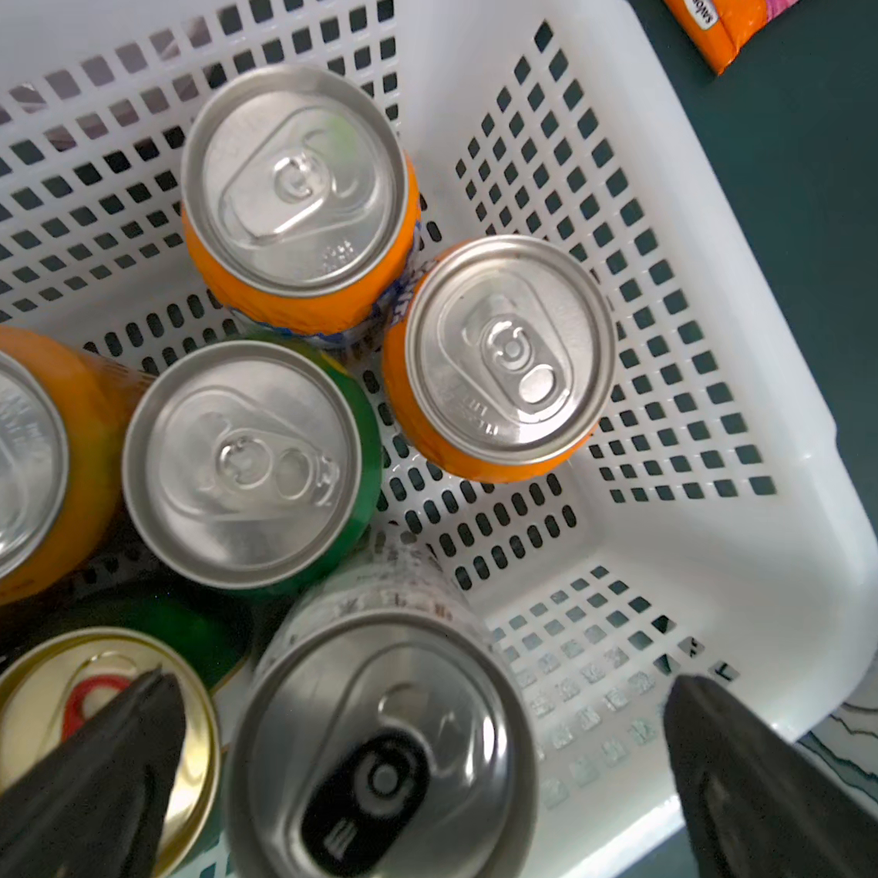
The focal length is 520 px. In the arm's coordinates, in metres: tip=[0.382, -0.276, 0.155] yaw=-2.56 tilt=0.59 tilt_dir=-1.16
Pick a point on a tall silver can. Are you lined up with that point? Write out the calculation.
Tall silver can: pixel (384, 749)
Going straight down, the gripper lands at: (426, 704)
Offset right in the picture ~ -0.007 m
Offset up in the picture ~ -0.005 m
Picture right, in the arm's axes = (cos(yaw), sin(yaw)) = (cos(-2.56), sin(-2.56)) = (-0.836, -0.549)
Picture up, in the arm's axes = (-sin(yaw), cos(yaw)) = (0.549, -0.836)
Move = offset right * picture right + offset up * picture up = -0.007 * (-0.836, -0.549) + (-0.005) * (0.549, -0.836) = (0.003, 0.008) m
New position = tip + move = (0.382, -0.276) + (0.003, 0.008) = (0.385, -0.268) m
Length of the move = sqrt(0.003**2 + 0.008**2) = 0.009 m
Lined up (within 0.02 m)? 0.009 < 0.02, so yes
